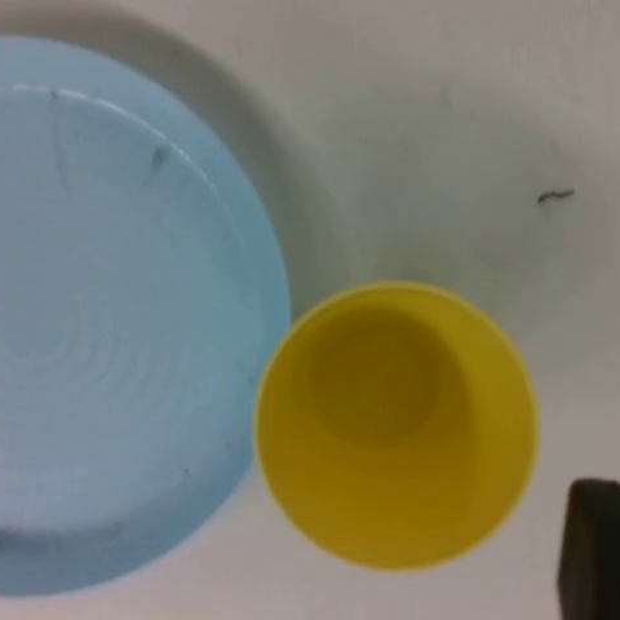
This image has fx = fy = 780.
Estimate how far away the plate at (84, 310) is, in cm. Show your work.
Real span ≈ 17.3 cm
Edge pixels: (115, 107), (115, 575)
Apparent span = 575 - 107 = 468 px
Distance from the camera = focal length · real span / apparent span = 780 · 17.3 / 468 = 28.8 cm
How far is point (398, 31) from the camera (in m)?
0.296
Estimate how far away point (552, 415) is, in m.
0.309
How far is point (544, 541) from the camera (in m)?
0.311
